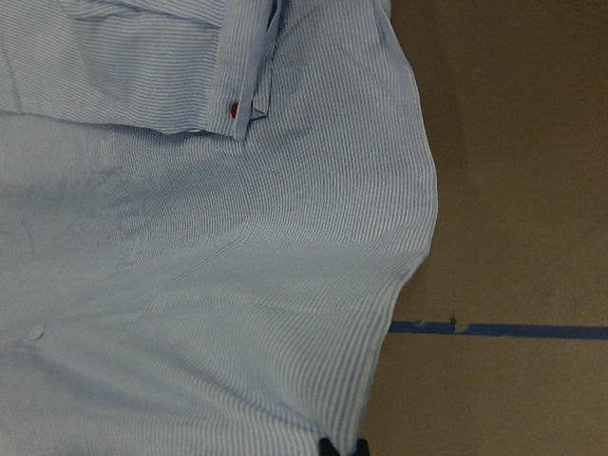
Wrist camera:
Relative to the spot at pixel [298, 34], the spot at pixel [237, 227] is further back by 0.069m.
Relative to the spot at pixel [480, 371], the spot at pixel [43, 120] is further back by 0.055m.
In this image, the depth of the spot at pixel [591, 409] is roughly 0.312m.
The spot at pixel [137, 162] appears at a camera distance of 0.367m.
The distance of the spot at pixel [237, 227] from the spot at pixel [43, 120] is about 0.203m.
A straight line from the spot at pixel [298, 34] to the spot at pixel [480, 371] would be 0.276m long.
